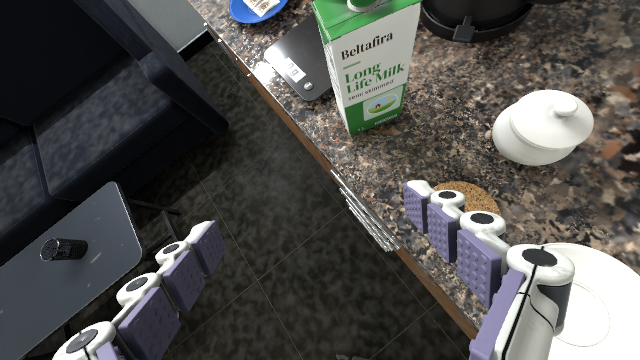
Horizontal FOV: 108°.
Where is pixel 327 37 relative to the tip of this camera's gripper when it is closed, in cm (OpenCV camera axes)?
(1.2, -15.7, 7.3)

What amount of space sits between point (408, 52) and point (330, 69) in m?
0.091

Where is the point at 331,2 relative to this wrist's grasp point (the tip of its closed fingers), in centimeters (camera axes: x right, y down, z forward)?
(1.7, -19.8, 8.4)

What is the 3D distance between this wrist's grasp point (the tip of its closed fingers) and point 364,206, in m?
0.323

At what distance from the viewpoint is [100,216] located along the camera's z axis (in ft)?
3.442

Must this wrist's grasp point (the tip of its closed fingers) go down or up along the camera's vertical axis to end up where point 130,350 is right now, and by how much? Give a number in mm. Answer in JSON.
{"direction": "down", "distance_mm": 39}

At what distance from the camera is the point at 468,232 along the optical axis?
0.289 ft

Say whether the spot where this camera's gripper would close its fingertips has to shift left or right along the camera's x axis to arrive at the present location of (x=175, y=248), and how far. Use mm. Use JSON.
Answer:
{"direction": "left", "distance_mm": 68}

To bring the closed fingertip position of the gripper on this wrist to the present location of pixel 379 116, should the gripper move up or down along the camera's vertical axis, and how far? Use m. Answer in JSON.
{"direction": "up", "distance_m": 0.122}

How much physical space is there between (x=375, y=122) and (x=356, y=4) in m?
0.185

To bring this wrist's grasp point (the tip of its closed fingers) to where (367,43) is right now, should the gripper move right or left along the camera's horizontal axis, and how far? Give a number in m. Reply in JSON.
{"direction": "right", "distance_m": 0.052}

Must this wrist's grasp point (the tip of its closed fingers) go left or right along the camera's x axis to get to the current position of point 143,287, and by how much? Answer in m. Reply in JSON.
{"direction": "left", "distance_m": 0.066}

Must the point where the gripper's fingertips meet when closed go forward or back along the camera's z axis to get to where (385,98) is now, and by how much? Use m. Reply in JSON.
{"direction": "forward", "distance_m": 0.178}

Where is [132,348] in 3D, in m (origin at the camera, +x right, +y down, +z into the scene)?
(-0.065, 0.059, 0.082)

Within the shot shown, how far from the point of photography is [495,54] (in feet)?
1.263

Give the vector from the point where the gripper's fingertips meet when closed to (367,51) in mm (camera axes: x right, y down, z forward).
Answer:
(54, -155, 94)

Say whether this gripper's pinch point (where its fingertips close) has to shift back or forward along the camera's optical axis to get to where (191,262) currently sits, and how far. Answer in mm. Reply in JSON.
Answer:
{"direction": "back", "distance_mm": 32}

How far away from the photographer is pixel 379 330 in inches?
42.55

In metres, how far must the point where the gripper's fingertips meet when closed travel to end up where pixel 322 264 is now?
1.150

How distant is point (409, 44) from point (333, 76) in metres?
0.090
